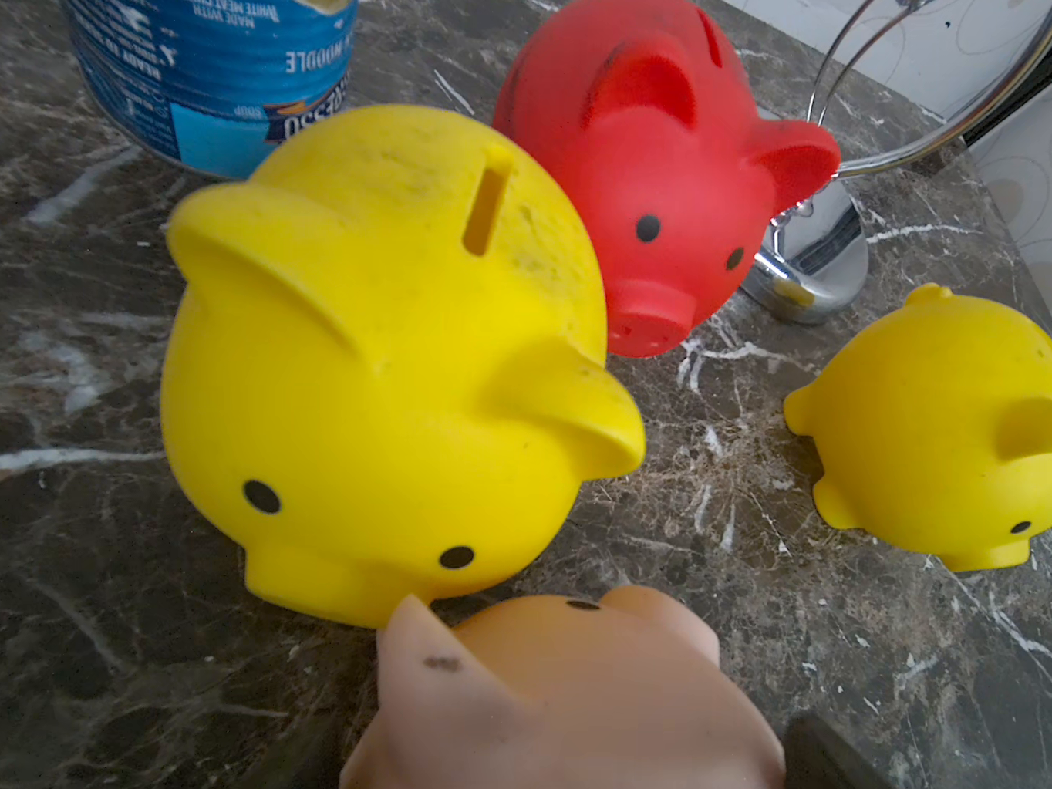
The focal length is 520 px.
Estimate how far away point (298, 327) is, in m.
0.08
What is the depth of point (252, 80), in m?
0.16
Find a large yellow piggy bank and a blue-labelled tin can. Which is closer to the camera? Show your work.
Large yellow piggy bank: pixel (396, 409), depth: about 9.0 cm
Blue-labelled tin can: pixel (211, 72), depth: about 15.2 cm
Compare the depths: 9.0 < 15.2
Closer to the camera: large yellow piggy bank
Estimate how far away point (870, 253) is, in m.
0.40
